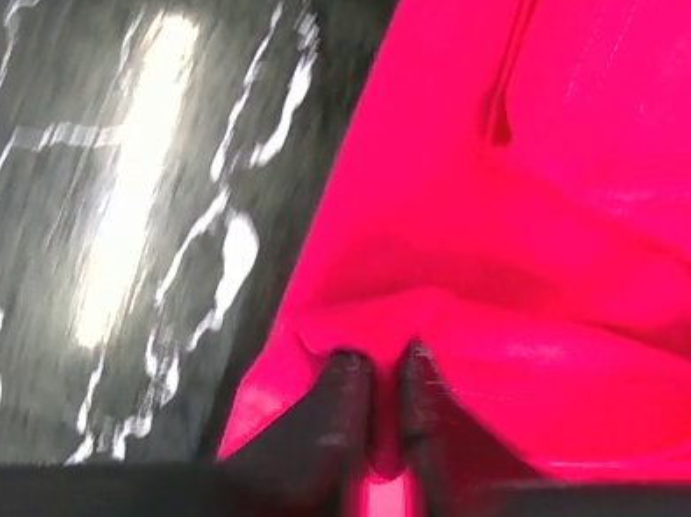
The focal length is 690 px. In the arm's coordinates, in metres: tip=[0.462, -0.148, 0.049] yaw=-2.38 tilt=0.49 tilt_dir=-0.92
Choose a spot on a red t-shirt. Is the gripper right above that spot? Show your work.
Red t-shirt: at (676, 106)
Where the gripper would land: (388, 359)
Error right in the picture ≈ 0.065 m
Error up in the picture ≈ 0.052 m
Picture right, in the arm's axes = (cos(yaw), sin(yaw)) = (cos(-2.38), sin(-2.38)) = (-0.724, -0.690)
Picture up, in the arm's axes = (-sin(yaw), cos(yaw)) = (0.690, -0.724)
Move = error right × picture right + error up × picture up = 0.065 × (-0.724, -0.690) + 0.052 × (0.690, -0.724) = (-0.011, -0.082) m
Target = tip + move = (0.462, -0.148) + (-0.011, -0.082) = (0.451, -0.230) m
Distance to move = √((-0.011)² + (-0.082)²) = 0.083 m
Lined up (within 0.02 m)? 0.083 ≥ 0.02, so no
